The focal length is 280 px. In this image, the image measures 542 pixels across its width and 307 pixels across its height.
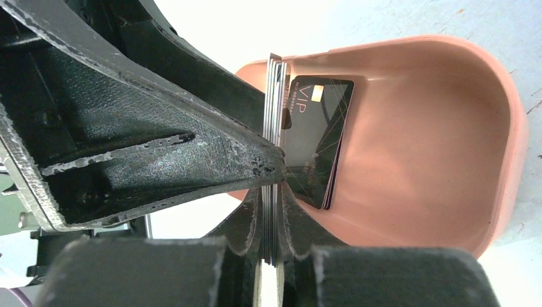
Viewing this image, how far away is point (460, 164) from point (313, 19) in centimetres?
14.8

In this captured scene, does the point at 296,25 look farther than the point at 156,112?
Yes

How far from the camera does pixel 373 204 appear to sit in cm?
16.1

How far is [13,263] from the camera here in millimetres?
338

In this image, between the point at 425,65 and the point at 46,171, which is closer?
the point at 46,171

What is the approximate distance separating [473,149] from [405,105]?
0.133 feet

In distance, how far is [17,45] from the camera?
78 millimetres

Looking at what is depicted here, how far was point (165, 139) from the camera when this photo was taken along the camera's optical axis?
94 millimetres

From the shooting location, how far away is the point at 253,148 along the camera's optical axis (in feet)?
0.314

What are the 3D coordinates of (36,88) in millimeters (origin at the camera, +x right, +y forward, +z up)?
(-75, 86, 21)

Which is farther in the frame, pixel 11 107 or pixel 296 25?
pixel 296 25

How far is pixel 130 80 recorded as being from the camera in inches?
3.28

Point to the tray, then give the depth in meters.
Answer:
[447,128], 0.134 meters

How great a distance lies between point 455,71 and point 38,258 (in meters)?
0.485

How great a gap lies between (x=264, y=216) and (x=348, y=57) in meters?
0.098

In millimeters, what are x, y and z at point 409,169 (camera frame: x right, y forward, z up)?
(73, 147, -8)

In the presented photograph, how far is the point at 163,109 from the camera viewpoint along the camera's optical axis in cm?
9.1

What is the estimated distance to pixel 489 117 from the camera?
12.1cm
